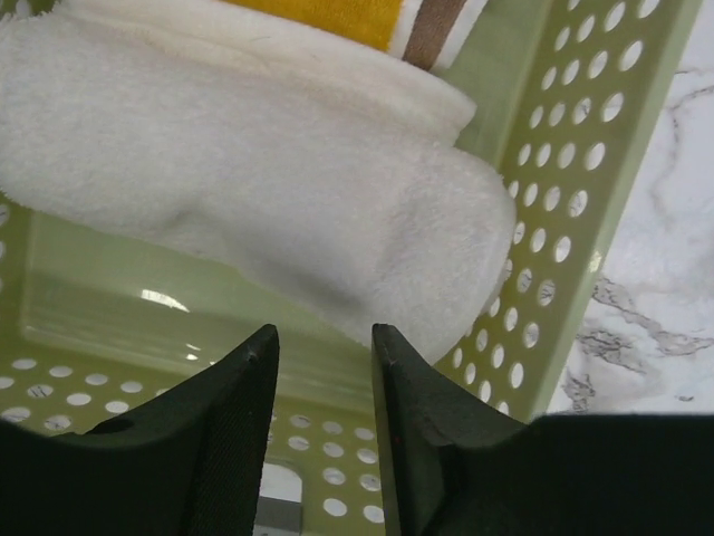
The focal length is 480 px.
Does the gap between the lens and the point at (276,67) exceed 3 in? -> Yep
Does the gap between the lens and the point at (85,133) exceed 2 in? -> Yep
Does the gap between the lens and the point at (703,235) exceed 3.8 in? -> Yep
